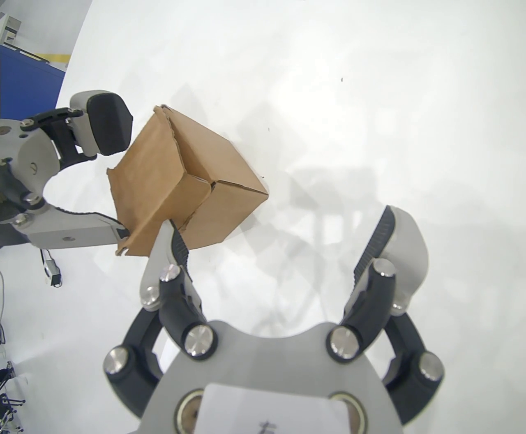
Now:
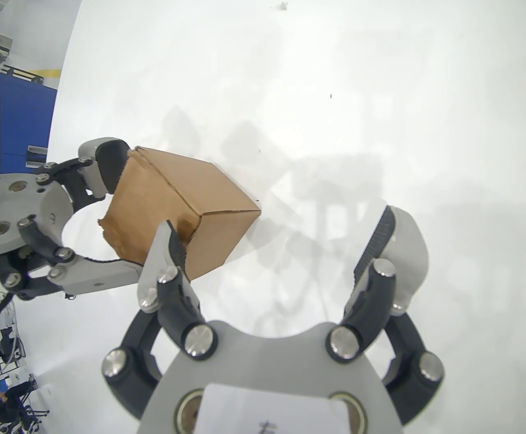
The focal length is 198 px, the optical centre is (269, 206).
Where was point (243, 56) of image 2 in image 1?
[258, 38]
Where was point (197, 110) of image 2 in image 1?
[208, 89]
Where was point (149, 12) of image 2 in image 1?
out of view
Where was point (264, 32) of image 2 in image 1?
[281, 17]
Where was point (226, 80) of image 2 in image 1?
[240, 60]
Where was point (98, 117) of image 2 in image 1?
hidden
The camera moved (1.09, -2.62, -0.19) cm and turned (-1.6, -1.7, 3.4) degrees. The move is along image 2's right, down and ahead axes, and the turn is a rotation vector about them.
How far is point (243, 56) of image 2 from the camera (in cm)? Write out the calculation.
In image 1: (258, 38)
Lens distortion: too large to triangulate
Depth ≈ 19.9 cm
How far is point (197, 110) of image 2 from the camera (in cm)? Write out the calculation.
In image 1: (208, 89)
Lens distortion: small
With the camera's turn undone = (208, 89) rotated by (1.6, 1.7, -3.4) degrees = (206, 86)
Parallax in y = 86 - 110 = -24 px
Pixels from centre = 86 - 206 = -120 px
Depth = (focal length × move down - pixels from centre × move ahead) / parallax = (198 × (-2.62) - (-120) × (-0.19)) / (-24) = (-518.76 - 22.8) / (-24) = -541.56 / (-24) = 22.6 cm
